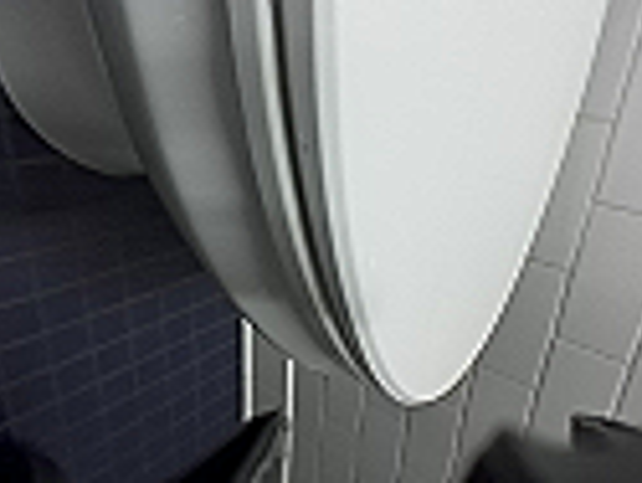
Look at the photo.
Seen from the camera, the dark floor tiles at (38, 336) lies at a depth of 58.6 centimetres.
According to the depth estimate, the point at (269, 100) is 15.5 centimetres from the camera.
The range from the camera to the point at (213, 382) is 84.3 centimetres.
